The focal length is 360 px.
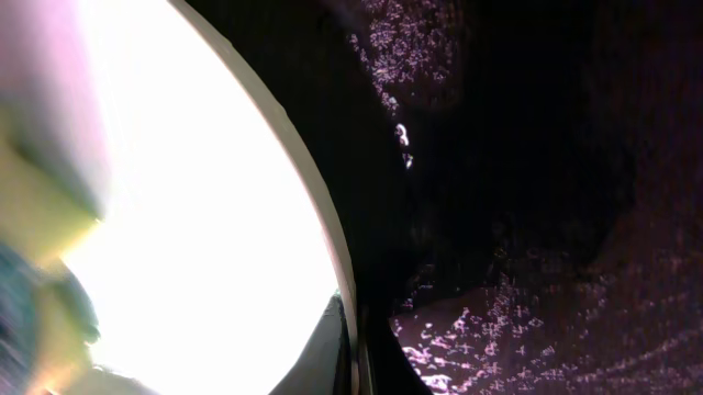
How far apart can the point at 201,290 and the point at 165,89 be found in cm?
6.0

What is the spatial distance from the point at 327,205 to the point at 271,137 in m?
0.02

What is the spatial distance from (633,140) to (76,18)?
0.410 ft

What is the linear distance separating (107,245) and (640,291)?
0.488 feet

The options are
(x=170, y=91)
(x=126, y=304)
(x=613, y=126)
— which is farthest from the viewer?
(x=126, y=304)

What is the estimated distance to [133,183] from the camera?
0.10 m

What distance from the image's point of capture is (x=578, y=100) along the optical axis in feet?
0.20

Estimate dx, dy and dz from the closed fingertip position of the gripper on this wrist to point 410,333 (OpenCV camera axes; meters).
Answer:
(0.017, 0.002, 0.000)

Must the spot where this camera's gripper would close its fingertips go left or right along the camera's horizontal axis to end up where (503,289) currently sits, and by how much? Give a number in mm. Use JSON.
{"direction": "right", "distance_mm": 36}

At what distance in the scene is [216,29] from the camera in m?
0.08

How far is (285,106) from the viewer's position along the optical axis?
80 mm

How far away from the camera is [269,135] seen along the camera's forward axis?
82mm

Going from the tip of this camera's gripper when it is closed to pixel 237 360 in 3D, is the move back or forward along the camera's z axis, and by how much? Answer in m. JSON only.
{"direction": "forward", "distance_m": 0.022}

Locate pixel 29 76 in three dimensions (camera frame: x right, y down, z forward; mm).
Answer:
(-92, -35, 102)

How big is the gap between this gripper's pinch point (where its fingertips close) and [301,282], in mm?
17

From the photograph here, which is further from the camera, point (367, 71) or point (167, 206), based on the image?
point (167, 206)

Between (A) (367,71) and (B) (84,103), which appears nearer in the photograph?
(A) (367,71)

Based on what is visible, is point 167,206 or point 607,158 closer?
point 607,158

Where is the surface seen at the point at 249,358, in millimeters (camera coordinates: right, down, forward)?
(-32, 52, 114)

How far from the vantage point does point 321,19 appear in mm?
71

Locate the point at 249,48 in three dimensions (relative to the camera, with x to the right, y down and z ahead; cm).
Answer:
(-2.2, -3.2, 7.8)

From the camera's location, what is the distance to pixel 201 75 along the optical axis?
0.269 feet

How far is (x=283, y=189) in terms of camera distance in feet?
0.28

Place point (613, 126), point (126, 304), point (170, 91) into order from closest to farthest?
1. point (613, 126)
2. point (170, 91)
3. point (126, 304)

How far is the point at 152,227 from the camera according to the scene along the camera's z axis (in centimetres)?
10.8

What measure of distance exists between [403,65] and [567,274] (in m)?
0.06

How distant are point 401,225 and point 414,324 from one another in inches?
1.16
